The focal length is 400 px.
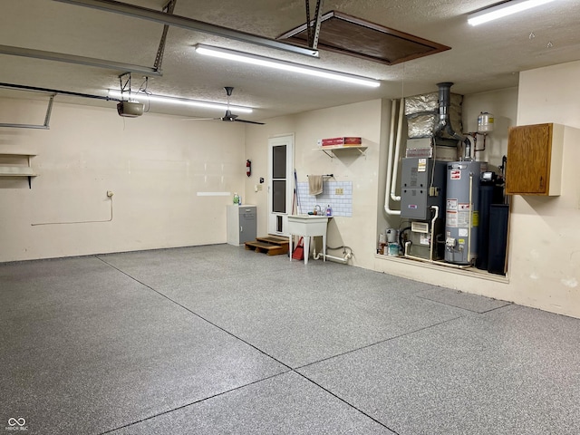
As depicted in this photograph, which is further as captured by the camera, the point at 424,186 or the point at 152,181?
the point at 152,181

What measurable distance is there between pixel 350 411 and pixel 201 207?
692 cm

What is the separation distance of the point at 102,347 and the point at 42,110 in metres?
5.21

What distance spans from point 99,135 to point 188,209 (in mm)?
2262

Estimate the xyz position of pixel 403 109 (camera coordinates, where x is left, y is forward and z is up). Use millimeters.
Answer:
(-1764, 6246, 1679)

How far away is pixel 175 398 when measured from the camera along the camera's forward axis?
2.62 metres

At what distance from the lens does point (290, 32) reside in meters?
3.42

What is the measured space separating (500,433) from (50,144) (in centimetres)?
754

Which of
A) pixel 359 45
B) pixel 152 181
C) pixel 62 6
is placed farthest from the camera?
pixel 152 181

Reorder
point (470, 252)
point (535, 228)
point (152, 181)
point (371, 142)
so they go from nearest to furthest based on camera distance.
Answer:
point (535, 228)
point (470, 252)
point (371, 142)
point (152, 181)

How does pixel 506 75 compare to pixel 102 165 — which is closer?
pixel 506 75

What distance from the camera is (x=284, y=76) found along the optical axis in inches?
199

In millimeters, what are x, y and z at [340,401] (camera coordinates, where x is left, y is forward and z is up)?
(-324, 2596, -1183)

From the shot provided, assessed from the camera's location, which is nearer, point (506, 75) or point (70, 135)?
point (506, 75)

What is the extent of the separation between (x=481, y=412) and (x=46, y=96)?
23.6ft

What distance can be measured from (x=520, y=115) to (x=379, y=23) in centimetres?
243

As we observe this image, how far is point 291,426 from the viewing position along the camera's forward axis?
7.60 feet

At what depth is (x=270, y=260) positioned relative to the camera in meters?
7.27

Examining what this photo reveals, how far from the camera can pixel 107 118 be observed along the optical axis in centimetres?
752

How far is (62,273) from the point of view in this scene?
6.11m

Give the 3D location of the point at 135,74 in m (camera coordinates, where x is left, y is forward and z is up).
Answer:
(1.96, 5.11, 1.81)

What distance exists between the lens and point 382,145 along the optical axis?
21.1 ft

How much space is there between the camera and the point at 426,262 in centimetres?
577
